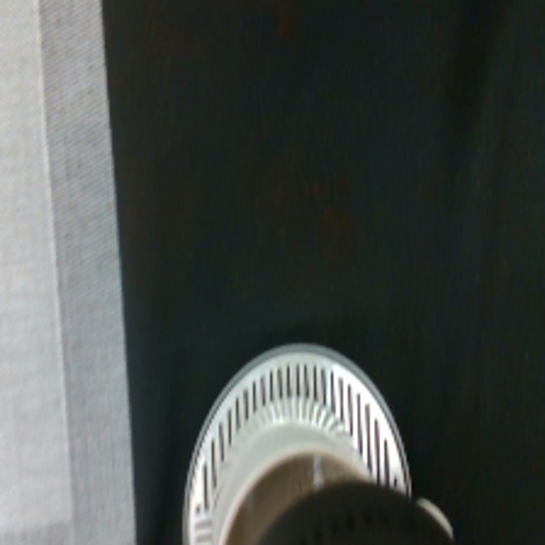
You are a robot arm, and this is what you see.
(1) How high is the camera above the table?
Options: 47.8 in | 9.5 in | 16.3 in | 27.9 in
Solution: 16.3 in
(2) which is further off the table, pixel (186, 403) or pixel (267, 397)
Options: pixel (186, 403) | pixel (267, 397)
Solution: pixel (267, 397)
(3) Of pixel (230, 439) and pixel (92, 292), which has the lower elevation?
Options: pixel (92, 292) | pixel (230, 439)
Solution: pixel (92, 292)
